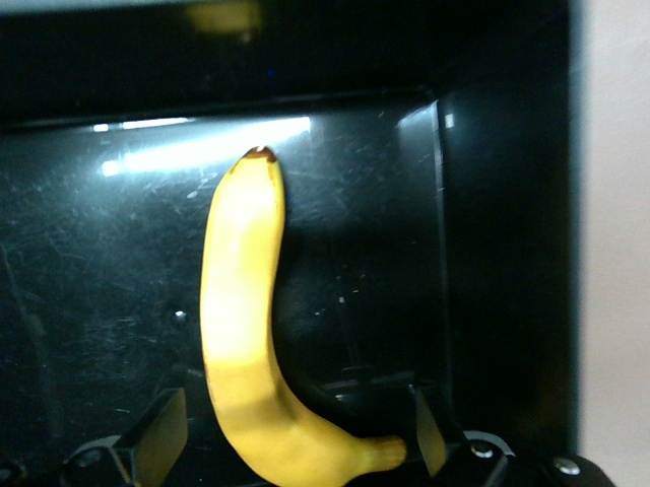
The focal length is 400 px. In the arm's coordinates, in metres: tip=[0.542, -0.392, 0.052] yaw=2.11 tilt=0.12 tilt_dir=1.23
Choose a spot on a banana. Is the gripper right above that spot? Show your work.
Banana: at (291, 446)
Where the gripper would land: (301, 338)
Offset right in the image ≈ -0.007 m
Offset up in the image ≈ -0.043 m
Image right, in the arm's axes = (cos(yaw), sin(yaw)) = (cos(2.11), sin(2.11)) = (-0.513, 0.858)
Image up, in the arm's axes = (-sin(yaw), cos(yaw)) = (-0.858, -0.513)
Move = offset right · image right + offset up · image up = -0.007 · (-0.513, 0.858) + (-0.043) · (-0.858, -0.513) = (0.040, 0.016) m
Goal = tip + move = (0.542, -0.392) + (0.040, 0.016) = (0.582, -0.376) m
Length of the move = √(0.040² + 0.016²) = 0.043 m
Lined up (within 0.02 m)? 0.043 ≥ 0.02, so no
